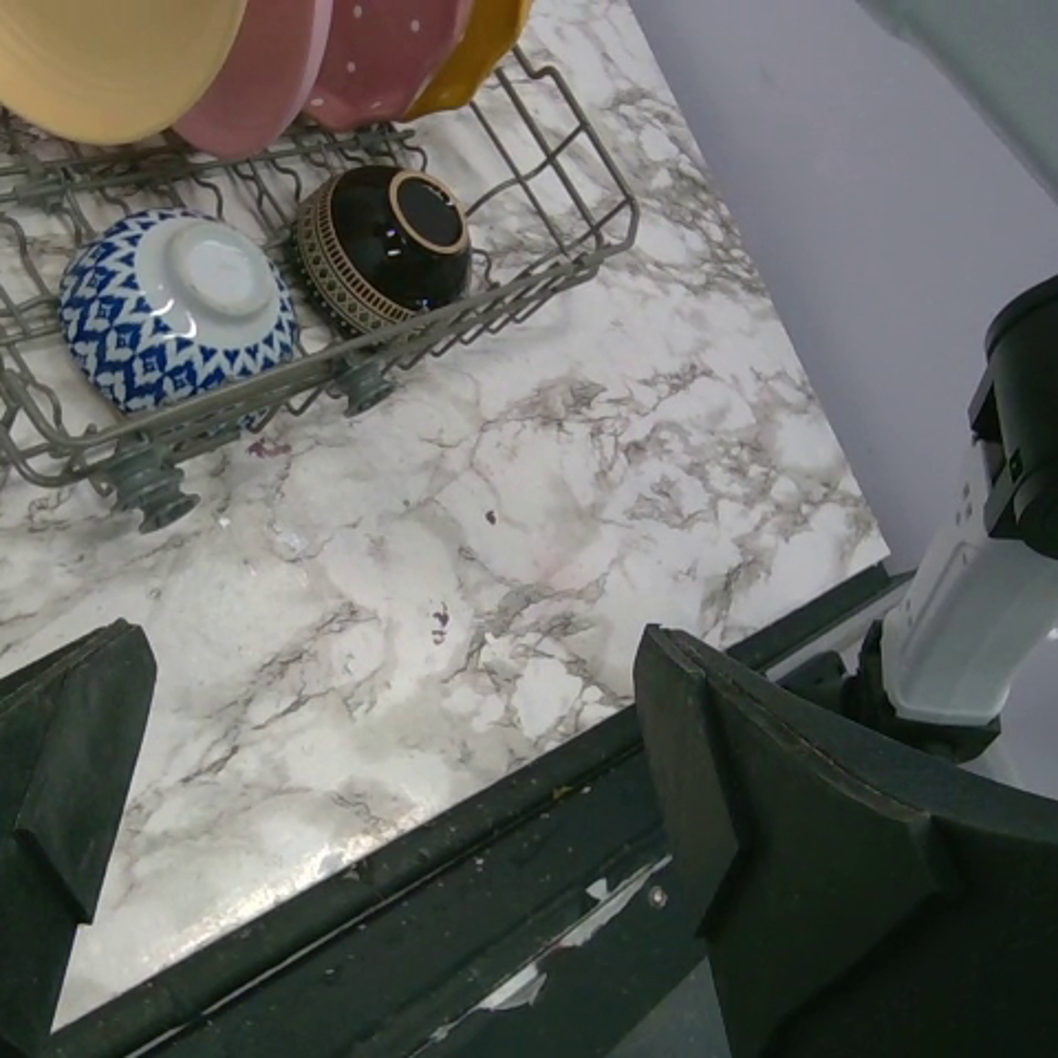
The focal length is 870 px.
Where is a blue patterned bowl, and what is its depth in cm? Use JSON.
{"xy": [175, 309], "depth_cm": 38.1}
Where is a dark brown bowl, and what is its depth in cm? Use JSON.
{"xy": [382, 230], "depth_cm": 46.6}
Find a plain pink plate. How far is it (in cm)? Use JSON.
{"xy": [258, 93], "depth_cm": 42.5}
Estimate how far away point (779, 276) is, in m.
0.846
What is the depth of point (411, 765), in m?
0.444
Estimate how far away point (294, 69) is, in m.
0.397
